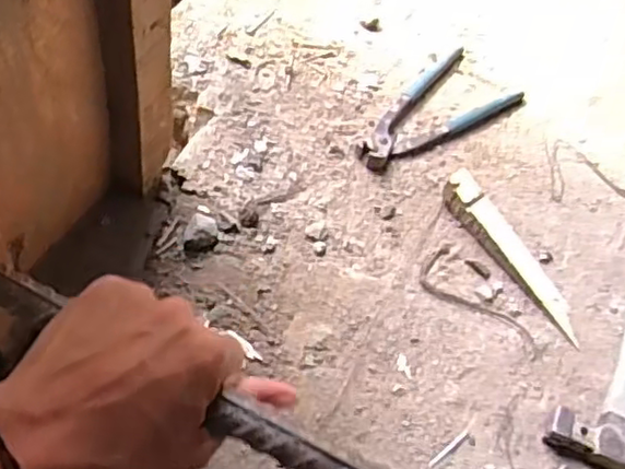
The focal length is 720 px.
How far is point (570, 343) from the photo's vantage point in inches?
27.97

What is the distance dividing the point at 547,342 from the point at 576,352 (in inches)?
1.16

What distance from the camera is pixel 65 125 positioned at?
22.66 inches

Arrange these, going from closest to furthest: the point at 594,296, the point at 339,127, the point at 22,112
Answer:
the point at 22,112 → the point at 594,296 → the point at 339,127

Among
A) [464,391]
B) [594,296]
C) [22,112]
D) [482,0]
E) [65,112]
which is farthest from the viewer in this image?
[482,0]

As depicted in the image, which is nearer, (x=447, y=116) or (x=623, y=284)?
(x=623, y=284)

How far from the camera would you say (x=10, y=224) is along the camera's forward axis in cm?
58.4

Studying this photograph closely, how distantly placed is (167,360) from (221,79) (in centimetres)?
56.9

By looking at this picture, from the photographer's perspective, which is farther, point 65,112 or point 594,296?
point 594,296

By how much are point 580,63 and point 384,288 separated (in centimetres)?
43.3

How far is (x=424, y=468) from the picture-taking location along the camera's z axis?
0.62 m

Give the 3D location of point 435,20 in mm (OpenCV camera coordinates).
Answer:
(161, -281, 949)

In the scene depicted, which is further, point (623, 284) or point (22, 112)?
point (623, 284)

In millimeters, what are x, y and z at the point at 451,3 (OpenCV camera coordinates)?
(187, -309, 970)

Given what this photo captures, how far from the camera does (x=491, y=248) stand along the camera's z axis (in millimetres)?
748

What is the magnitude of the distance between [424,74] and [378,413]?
432 mm

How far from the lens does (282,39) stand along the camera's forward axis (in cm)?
88.3

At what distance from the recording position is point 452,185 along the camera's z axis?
75.3cm

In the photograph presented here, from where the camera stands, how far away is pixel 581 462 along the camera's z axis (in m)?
0.65

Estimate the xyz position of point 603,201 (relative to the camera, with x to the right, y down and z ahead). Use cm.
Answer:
(32.3, -3.7, 81.2)

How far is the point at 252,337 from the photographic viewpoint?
2.190 feet

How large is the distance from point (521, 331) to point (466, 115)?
10.63 inches

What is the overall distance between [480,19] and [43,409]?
0.82 meters
